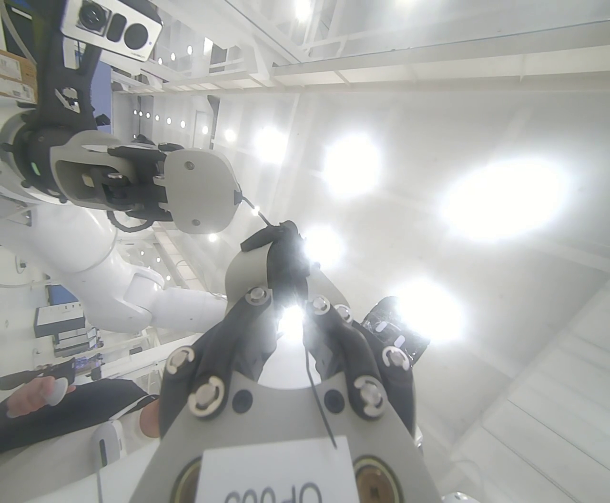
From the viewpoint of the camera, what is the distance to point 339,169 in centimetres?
455.2

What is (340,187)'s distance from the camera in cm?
460.0

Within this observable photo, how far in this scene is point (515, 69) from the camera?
10.157 feet

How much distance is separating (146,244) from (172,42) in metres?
5.306

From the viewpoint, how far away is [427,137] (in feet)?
12.861

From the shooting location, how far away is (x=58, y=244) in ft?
0.848

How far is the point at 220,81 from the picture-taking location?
508.7 centimetres

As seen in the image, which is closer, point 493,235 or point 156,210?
point 156,210

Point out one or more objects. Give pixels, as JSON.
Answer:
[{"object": "white label", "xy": [267, 472]}]

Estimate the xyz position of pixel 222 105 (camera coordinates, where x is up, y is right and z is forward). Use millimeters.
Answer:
(3766, -1844, 5519)

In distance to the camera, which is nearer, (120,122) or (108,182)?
(108,182)

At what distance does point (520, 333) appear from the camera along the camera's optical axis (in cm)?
397.3

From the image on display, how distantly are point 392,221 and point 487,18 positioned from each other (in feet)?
10.133

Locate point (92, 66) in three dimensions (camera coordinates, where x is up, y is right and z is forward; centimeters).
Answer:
(13.5, -14.8, 15.6)

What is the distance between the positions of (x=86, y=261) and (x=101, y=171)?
24.0 cm

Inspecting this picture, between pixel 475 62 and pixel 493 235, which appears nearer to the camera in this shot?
pixel 475 62

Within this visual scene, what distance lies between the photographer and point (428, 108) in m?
3.862

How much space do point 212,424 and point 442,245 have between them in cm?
505.3
